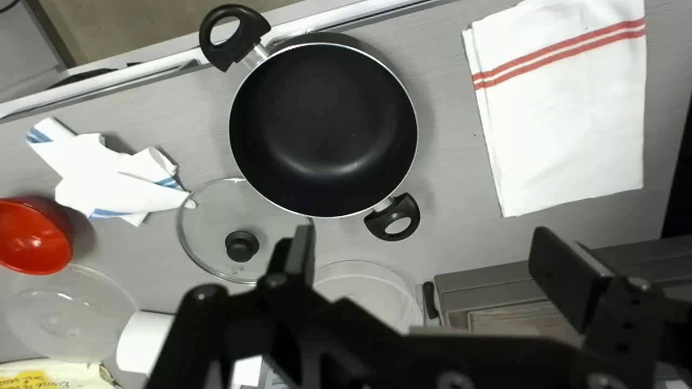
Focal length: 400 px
In a horizontally flipped copy of this photo, which side of the pot handle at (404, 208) would the lid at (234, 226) be on: right or left?
Answer:
right
To get the lid centred in the shot as soon as possible, should the camera turn left or right?
Answer:
left
Swinging the camera left or right would put the white cloth at (556, 50) farther from the centre of view. Which is it?
Answer:
left
